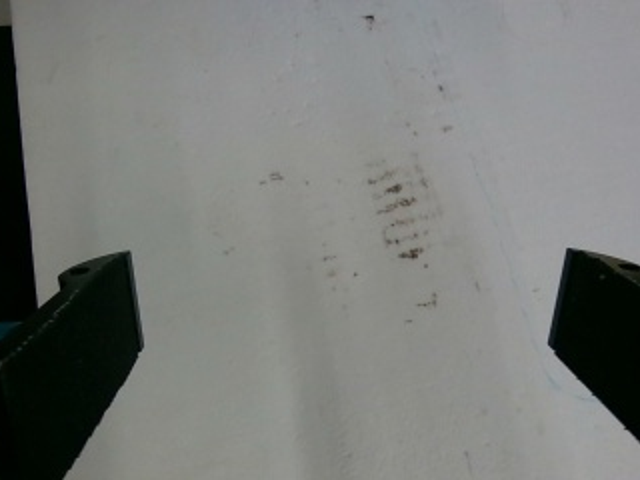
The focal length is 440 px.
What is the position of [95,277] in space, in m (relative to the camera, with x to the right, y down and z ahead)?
(-0.043, 0.007, 0.080)

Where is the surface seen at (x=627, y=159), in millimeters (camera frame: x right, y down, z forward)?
(214, -57, 313)

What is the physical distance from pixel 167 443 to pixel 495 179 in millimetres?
265

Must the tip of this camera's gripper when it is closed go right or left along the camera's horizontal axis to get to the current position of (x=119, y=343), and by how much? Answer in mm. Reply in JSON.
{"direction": "left", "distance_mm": 44}

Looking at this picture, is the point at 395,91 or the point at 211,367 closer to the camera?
the point at 211,367

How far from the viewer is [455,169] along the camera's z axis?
29.9cm

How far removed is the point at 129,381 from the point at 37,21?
26.0 centimetres

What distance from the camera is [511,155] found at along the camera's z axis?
305 mm

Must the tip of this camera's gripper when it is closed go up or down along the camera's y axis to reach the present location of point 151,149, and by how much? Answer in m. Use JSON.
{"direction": "up", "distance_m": 0.067}

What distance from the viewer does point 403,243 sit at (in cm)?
28.4

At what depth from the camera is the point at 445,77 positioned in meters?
0.314

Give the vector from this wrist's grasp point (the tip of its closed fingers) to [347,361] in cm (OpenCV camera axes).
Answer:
(1.3, 6.7, 15.2)

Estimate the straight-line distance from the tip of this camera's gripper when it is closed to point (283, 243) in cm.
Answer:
16.6

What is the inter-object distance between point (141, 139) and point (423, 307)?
21.4 cm

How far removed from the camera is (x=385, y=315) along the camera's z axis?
27.3 centimetres

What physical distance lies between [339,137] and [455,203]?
0.292ft

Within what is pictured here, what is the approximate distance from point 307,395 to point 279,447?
3.3 cm

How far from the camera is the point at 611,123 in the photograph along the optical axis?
12.55 inches

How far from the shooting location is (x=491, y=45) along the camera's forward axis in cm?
32.4

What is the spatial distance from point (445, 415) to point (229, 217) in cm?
17.9

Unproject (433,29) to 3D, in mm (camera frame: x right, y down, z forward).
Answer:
(83, -155, 323)

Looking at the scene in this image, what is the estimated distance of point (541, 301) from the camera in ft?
0.933

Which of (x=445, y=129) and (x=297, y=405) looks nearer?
(x=297, y=405)

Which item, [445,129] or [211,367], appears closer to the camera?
[211,367]

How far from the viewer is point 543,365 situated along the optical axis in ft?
0.903
